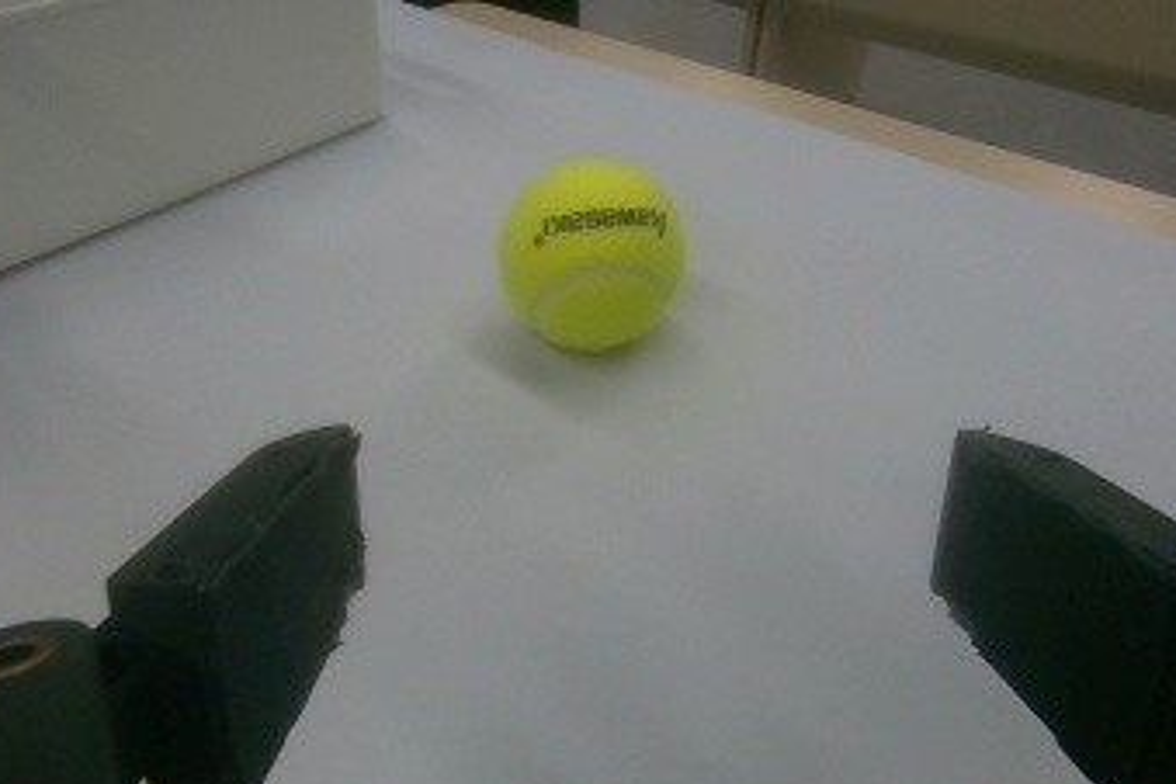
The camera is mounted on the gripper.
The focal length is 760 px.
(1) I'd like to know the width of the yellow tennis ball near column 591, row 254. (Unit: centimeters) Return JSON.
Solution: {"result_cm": 6.4}
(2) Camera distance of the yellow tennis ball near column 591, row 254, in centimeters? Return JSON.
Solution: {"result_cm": 24.5}
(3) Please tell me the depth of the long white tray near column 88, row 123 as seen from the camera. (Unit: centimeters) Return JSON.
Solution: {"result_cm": 31.8}
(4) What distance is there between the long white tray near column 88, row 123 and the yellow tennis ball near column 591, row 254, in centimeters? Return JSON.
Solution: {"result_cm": 23.6}
